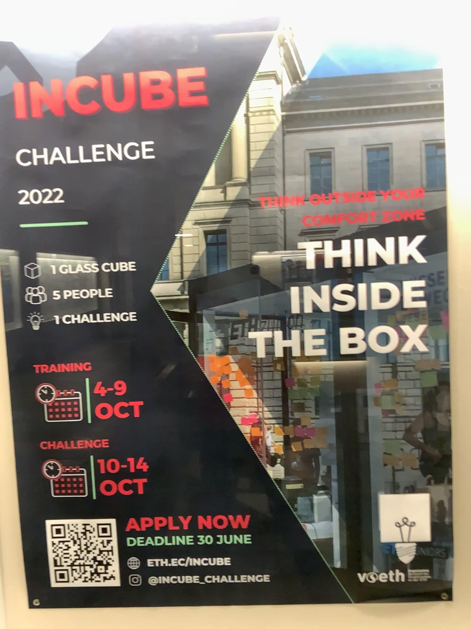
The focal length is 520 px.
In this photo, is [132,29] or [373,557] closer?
[132,29]

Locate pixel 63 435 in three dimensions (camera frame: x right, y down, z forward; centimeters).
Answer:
(-34, 25, 102)

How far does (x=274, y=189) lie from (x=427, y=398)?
1.59ft

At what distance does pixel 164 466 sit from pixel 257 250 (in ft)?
1.51

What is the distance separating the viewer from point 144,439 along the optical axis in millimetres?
1017

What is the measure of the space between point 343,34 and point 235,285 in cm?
49

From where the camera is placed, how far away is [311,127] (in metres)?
0.95

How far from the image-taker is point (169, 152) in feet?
3.18

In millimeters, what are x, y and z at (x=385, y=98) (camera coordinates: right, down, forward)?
(275, -382, 946)

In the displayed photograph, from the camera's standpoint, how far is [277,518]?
3.32ft

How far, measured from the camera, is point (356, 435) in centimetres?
99

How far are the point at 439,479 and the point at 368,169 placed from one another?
60cm

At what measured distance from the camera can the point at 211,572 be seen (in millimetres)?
1027

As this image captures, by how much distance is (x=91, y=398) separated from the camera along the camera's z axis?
3.33 ft

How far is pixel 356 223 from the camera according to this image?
96 centimetres

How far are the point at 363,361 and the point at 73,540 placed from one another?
674 mm

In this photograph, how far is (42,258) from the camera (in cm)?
100

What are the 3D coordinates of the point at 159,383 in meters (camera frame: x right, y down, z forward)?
(-0.15, 0.15, 1.01)

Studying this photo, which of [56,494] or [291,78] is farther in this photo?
[56,494]

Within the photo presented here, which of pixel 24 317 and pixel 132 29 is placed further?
pixel 24 317

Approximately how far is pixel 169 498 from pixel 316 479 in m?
0.29
